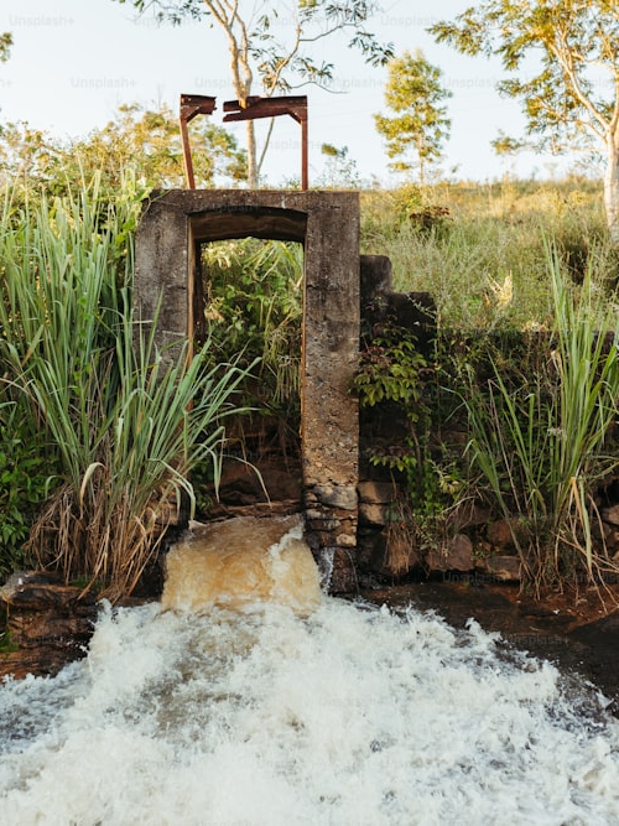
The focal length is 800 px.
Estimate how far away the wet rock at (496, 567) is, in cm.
473.0
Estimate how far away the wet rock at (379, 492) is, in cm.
501.2
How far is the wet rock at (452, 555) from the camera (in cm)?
479.7
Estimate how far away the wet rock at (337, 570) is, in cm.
489.8
